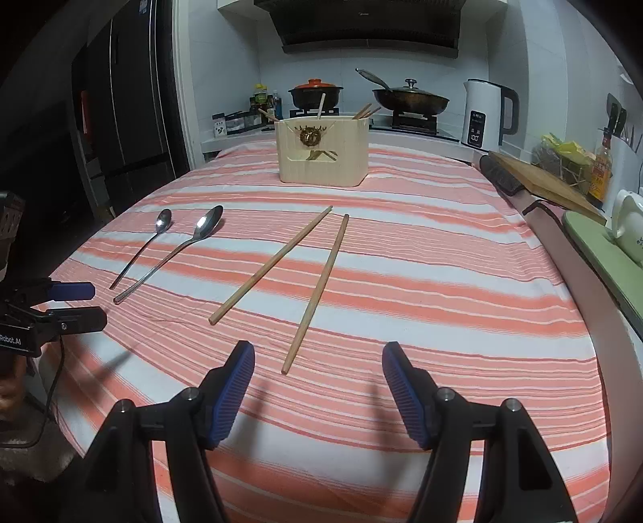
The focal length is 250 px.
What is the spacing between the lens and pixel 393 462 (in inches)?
4.16

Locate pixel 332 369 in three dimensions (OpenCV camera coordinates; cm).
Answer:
(1.1, 6.2, 16.2)

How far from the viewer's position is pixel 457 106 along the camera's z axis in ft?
2.90

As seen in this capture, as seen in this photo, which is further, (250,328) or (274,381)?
(250,328)

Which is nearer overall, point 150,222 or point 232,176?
point 150,222

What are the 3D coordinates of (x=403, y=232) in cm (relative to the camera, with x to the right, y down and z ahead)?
(10.8, -5.7, 29.3)

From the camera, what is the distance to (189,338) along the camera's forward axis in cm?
18.3

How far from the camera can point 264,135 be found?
764mm

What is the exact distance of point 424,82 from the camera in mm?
869

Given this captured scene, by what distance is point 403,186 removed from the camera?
0.42 m

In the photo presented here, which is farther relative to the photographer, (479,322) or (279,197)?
(279,197)

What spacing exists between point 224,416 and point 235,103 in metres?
1.33

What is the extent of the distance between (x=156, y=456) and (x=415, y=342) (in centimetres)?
20.0

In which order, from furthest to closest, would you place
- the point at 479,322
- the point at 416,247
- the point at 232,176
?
1. the point at 232,176
2. the point at 416,247
3. the point at 479,322

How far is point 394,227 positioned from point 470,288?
5.13 inches

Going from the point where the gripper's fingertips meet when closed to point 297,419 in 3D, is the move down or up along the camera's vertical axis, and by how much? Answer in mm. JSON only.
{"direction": "down", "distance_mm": 50}

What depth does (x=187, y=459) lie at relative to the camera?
0.147ft

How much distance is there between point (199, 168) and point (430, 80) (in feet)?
3.82

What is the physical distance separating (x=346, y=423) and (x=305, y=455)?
0.03 meters

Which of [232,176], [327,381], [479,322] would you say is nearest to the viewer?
[327,381]

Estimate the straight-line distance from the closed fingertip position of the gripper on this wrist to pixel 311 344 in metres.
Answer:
0.05

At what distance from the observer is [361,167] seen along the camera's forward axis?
1.399 feet

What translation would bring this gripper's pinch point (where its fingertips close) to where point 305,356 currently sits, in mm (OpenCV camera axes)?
(-10, 19, 42)

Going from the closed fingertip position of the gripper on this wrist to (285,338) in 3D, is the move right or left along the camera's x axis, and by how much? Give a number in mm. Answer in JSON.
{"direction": "left", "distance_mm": 25}

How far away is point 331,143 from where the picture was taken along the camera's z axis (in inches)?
14.77

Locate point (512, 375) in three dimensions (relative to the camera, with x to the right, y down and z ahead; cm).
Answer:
(14.9, 7.5, 13.4)

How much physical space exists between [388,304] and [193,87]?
1091 millimetres
